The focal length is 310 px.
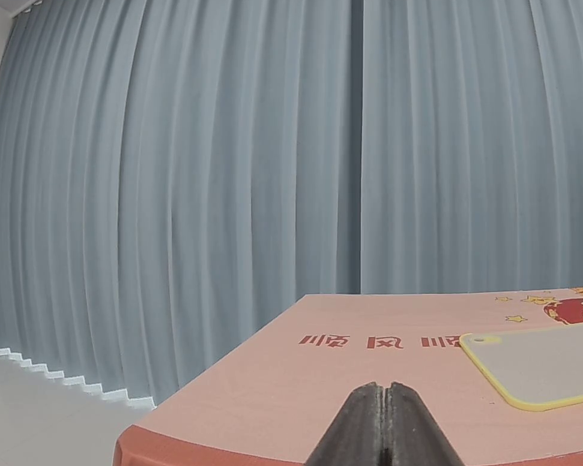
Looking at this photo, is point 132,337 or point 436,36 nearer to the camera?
point 436,36

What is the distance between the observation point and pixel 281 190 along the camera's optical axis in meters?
1.29

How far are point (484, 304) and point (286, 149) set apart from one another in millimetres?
977

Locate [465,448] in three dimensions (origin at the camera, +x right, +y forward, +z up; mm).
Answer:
(110, 164, -151)

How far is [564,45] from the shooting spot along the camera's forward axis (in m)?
0.89

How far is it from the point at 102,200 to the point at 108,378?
1018 millimetres

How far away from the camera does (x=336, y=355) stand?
366 mm

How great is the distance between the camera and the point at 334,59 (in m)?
1.21

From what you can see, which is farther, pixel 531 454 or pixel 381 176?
pixel 381 176

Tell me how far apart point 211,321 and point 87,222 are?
91.2 centimetres

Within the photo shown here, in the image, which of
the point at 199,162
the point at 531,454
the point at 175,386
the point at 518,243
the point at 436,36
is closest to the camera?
the point at 531,454

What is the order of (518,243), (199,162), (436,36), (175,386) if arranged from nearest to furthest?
(518,243), (436,36), (199,162), (175,386)

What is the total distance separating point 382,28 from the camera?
1.15 m

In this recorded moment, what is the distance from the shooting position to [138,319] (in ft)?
5.11

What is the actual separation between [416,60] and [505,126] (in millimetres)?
459

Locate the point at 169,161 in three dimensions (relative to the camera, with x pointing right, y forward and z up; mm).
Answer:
(-594, 1478, 334)

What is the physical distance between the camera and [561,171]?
91.5 cm

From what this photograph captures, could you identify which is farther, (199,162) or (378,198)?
(199,162)

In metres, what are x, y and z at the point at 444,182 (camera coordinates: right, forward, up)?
(0.592, 1.110, 0.205)

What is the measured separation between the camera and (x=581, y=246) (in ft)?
2.96

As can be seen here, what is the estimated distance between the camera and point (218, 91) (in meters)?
1.37

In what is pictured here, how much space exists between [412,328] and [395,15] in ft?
4.44

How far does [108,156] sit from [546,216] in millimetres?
2103
